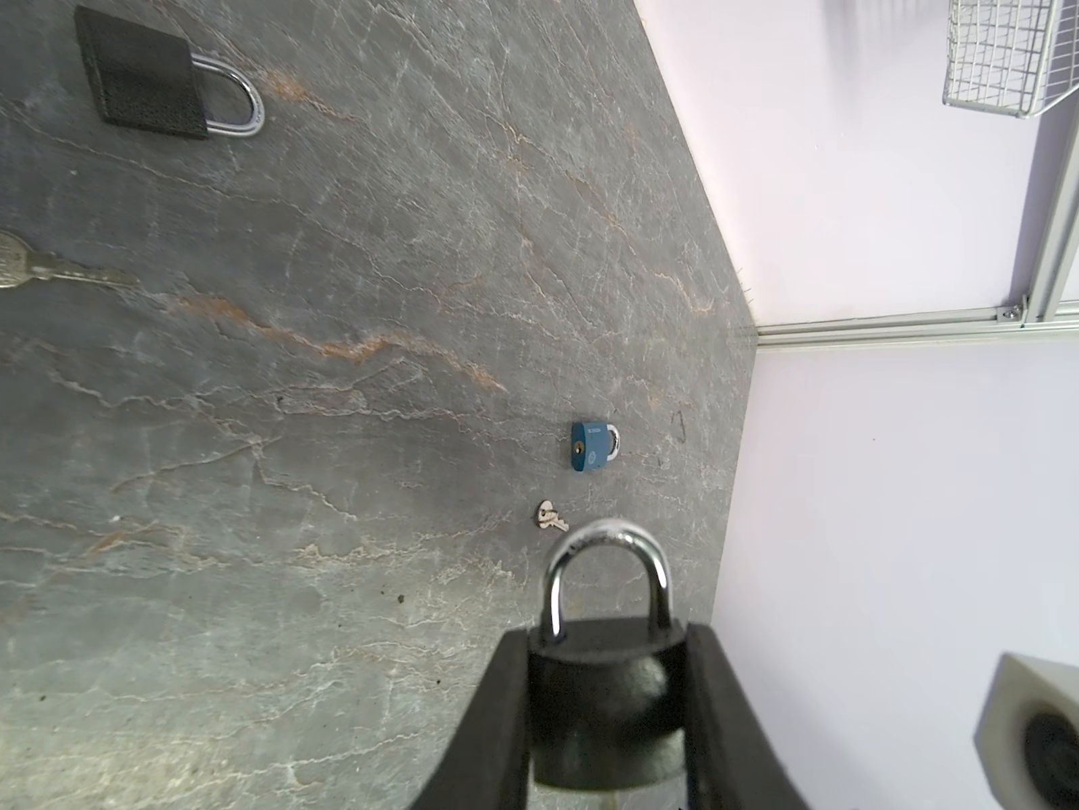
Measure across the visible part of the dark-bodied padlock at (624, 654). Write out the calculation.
True size ≈ 2.9 cm
Opposite edges: (529, 654), (684, 654)
Apparent size = 684 - 529 = 155 px
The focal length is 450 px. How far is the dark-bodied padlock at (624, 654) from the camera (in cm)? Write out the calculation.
Depth = focal length · true size / apparent size = 450 · 2.9 / 155 = 8.4 cm
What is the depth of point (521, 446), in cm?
33.3
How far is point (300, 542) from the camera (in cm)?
21.3
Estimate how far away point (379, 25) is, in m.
0.24
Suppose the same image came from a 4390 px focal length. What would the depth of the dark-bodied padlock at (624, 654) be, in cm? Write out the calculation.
Depth = focal length · true size / apparent size = 4390 · 2.9 / 155 = 82.1 cm
